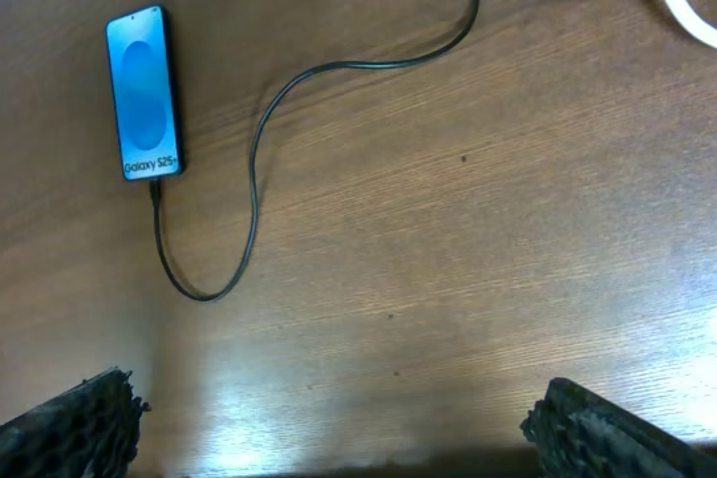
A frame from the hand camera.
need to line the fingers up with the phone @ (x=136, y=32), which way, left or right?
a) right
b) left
b
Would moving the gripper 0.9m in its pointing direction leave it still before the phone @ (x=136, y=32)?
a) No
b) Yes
a
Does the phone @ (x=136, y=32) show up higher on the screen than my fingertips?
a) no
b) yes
b
